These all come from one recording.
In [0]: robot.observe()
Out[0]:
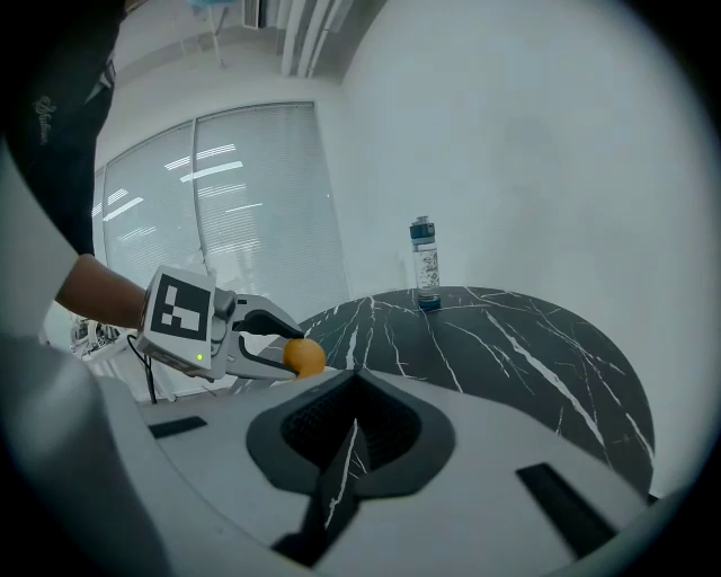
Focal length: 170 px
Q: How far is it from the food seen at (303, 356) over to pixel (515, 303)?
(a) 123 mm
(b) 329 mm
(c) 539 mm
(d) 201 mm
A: c
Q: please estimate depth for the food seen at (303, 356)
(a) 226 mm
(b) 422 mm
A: a
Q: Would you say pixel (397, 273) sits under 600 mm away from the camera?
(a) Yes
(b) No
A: b
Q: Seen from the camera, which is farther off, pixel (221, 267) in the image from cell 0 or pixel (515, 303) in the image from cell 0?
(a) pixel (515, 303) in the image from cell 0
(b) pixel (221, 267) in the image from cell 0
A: b
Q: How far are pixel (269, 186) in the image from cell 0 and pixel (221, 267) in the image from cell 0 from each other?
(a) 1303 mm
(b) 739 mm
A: b
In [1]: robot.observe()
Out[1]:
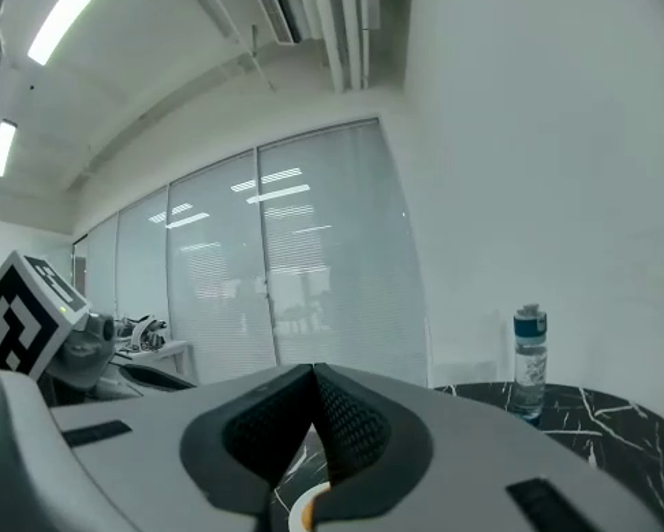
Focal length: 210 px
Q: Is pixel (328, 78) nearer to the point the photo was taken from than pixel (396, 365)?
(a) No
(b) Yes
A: a
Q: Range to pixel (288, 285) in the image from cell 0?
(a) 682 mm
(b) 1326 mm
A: b
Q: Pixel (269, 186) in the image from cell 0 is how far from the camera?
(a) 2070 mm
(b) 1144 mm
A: b
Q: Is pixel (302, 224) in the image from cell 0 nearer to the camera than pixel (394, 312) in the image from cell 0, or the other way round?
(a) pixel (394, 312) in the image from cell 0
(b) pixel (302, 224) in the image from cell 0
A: a
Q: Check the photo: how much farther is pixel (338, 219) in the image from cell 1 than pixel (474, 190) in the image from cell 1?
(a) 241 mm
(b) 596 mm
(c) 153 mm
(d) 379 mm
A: b
